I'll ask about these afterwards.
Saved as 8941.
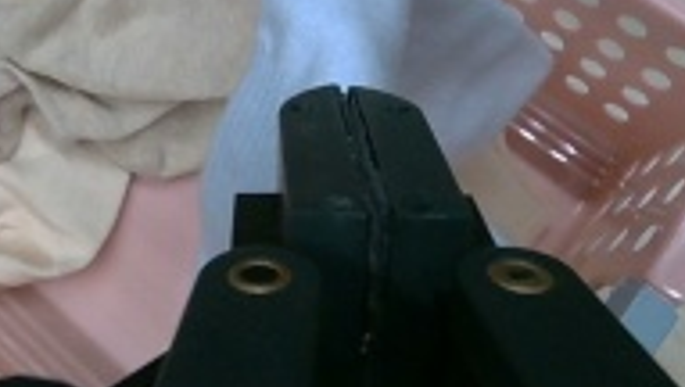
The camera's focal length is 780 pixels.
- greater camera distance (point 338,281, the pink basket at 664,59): The pink basket at 664,59.
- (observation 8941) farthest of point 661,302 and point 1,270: Point 1,270.
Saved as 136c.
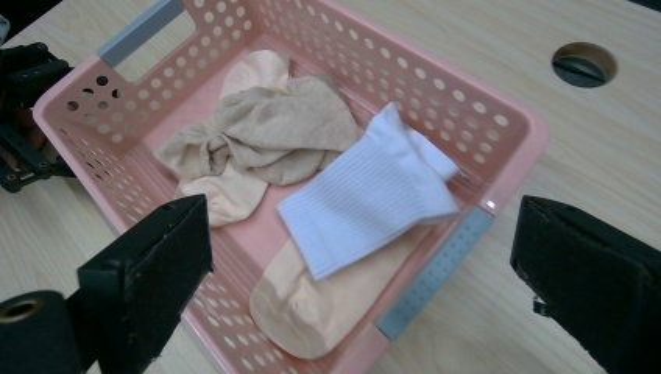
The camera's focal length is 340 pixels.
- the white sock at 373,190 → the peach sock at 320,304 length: 88 mm.
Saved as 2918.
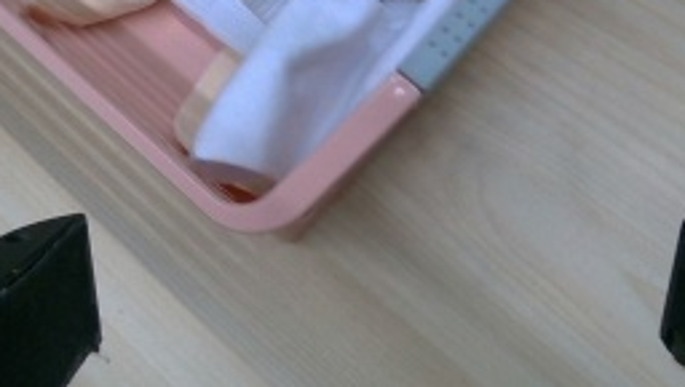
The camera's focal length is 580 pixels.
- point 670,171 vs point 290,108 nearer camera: Point 290,108.
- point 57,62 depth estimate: 173 mm.
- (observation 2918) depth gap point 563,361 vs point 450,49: 56 mm.
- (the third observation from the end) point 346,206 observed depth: 81 mm.
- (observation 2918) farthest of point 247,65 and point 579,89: Point 579,89.
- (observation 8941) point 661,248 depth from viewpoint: 193 mm.
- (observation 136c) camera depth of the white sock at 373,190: 236 mm.
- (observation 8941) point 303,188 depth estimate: 83 mm.
